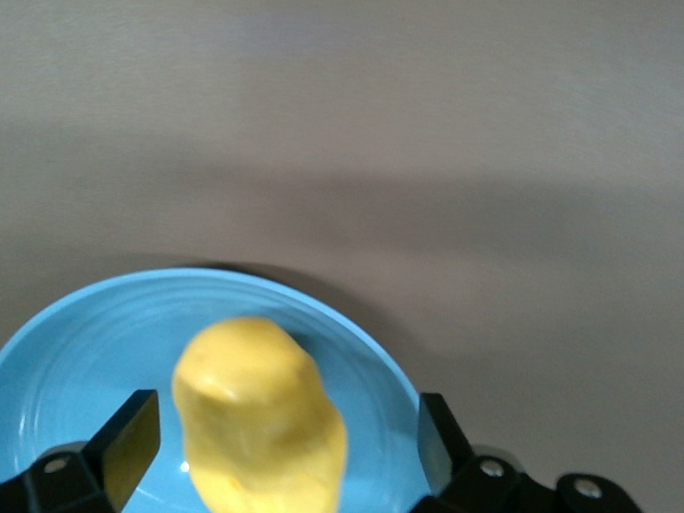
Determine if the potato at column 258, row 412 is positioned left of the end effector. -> Yes
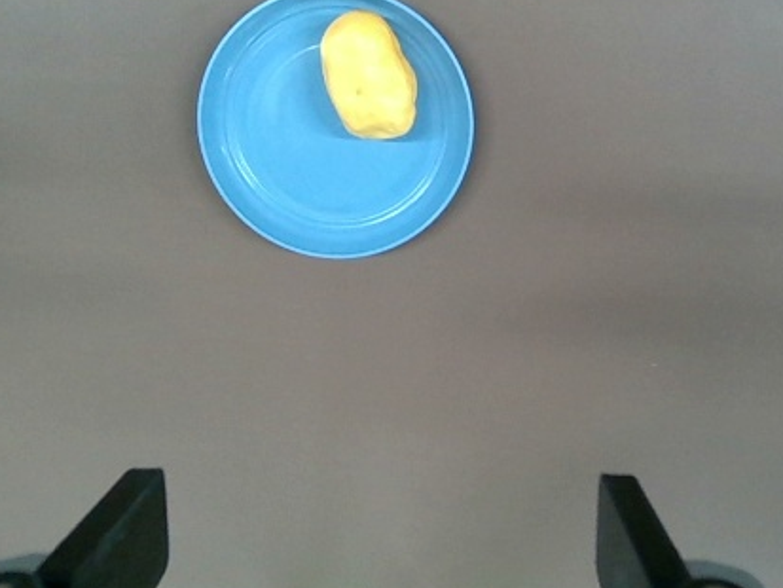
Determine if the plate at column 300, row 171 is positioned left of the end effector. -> Yes
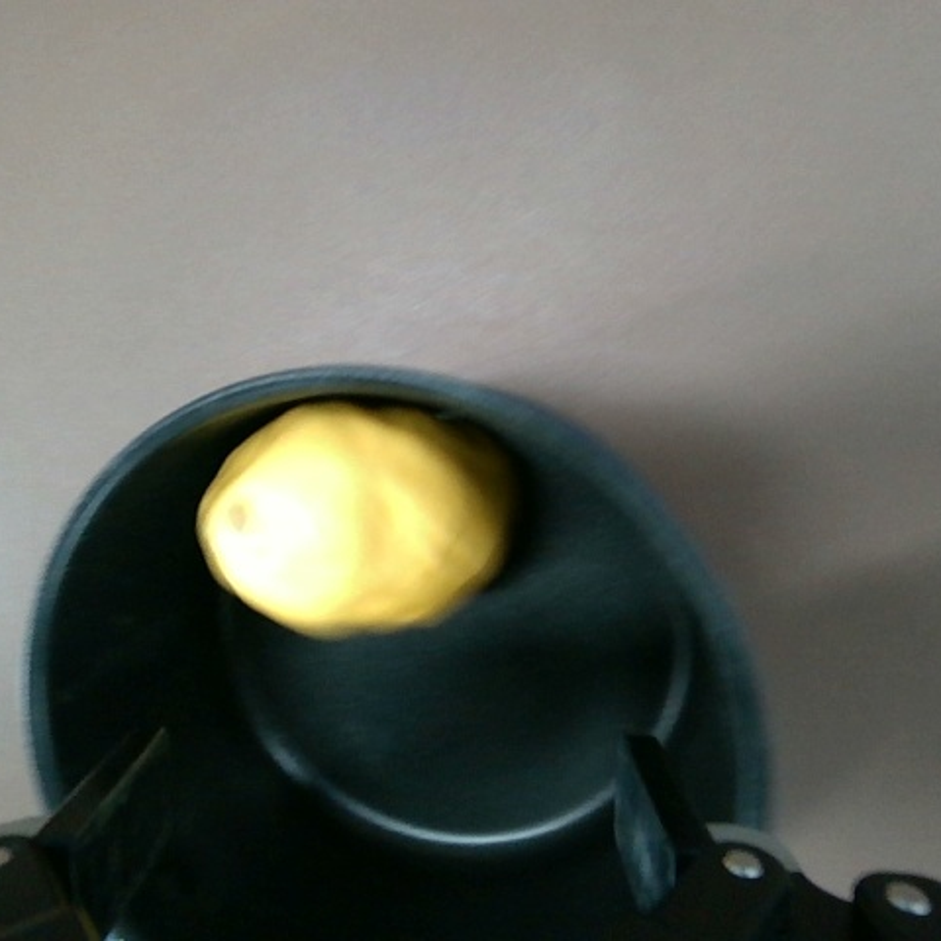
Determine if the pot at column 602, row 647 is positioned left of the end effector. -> No
